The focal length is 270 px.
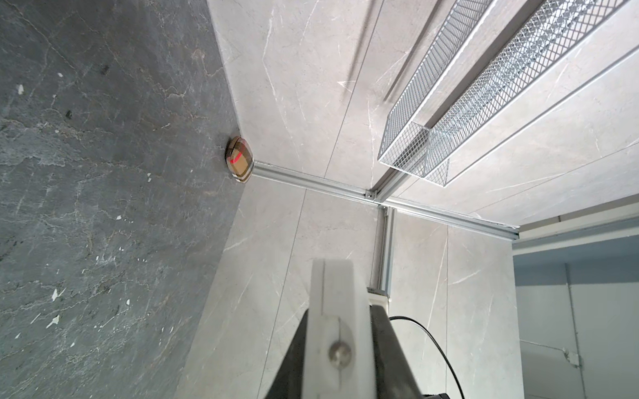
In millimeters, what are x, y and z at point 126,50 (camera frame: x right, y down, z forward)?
(-169, -124, 247)

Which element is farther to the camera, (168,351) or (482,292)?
(482,292)

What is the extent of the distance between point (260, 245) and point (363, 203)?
353 millimetres

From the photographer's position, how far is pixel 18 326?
236 millimetres

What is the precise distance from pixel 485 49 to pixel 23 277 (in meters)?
0.524

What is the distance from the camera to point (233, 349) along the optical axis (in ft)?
2.549

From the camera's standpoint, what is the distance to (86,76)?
0.219 meters

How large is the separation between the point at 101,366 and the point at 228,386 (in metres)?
0.466

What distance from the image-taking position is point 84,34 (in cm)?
20.6

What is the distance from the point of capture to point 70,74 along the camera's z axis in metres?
0.206

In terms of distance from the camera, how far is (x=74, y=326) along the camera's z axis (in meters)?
0.294

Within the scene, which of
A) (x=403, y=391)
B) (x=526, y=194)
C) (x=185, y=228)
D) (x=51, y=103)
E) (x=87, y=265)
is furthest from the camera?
(x=526, y=194)

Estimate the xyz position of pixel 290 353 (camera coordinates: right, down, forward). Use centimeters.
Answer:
(-0.7, 3.8, 8.0)

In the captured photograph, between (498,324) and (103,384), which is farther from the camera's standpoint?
(498,324)

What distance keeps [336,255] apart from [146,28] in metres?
0.721

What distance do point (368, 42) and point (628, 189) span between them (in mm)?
689

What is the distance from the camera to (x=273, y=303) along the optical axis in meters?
0.819

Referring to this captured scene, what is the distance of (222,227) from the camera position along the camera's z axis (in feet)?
2.319

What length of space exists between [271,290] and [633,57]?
2.806 feet

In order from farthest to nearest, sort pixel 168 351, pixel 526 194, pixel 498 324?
pixel 498 324, pixel 526 194, pixel 168 351

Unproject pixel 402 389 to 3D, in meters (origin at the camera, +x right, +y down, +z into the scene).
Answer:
(0.019, 0.040, 0.065)

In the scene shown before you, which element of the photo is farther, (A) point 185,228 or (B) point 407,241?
(B) point 407,241

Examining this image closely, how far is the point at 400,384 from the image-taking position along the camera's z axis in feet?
0.218
